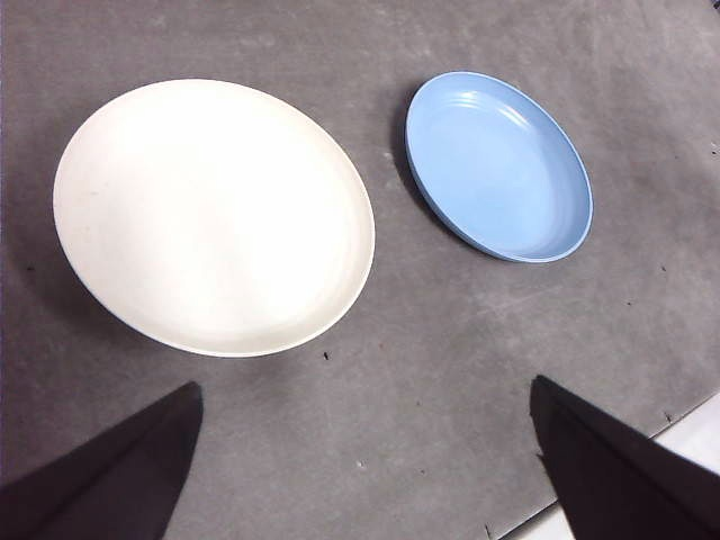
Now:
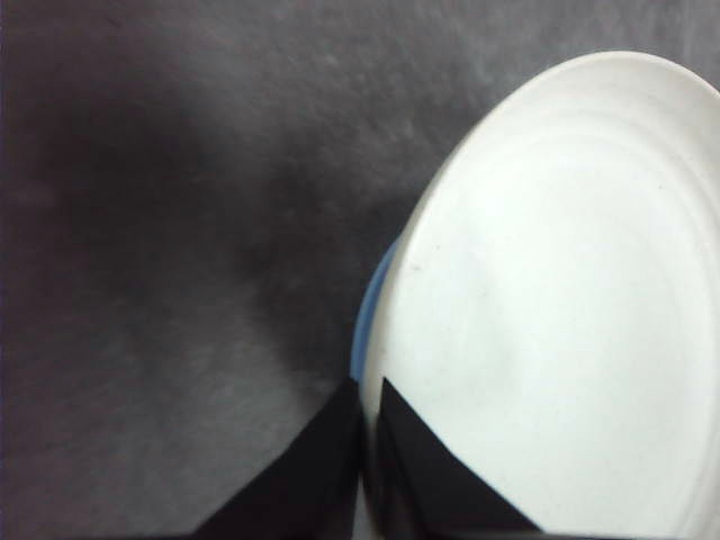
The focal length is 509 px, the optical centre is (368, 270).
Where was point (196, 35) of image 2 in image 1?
out of view
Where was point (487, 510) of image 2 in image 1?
on the gripper
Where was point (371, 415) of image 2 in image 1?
on the gripper
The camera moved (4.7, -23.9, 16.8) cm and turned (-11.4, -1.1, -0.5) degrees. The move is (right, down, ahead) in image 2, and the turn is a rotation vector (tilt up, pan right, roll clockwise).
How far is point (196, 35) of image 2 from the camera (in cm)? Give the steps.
In image 1: out of view, so can't triangulate
Depth by eye ≈ 25.7 cm
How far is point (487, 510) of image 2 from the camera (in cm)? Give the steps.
In image 1: it moves with the camera, so can't triangulate
Depth by eye ≈ 7.1 cm
